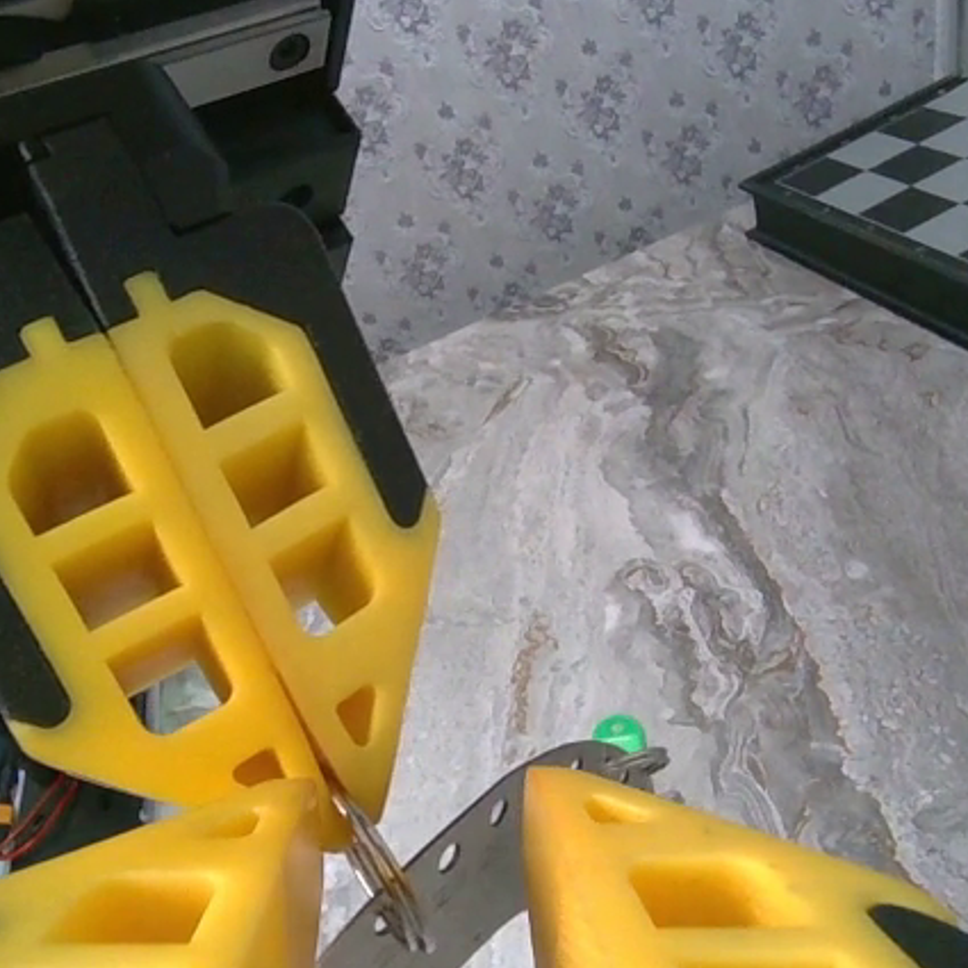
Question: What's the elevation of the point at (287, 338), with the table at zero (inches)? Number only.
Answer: 12.2

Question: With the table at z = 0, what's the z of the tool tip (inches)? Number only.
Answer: 10.7

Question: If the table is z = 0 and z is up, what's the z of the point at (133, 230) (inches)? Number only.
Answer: 12.8

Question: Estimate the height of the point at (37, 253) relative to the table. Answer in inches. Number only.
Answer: 12.9

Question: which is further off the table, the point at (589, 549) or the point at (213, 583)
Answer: point at (213, 583)

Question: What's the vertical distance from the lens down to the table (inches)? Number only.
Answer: 13.9

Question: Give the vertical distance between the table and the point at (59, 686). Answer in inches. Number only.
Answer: 11.7

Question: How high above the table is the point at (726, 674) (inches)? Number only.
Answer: 0.0

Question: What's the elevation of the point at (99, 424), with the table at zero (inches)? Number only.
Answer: 12.4

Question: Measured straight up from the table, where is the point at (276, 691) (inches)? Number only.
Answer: 11.2

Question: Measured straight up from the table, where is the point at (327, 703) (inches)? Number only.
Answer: 11.1

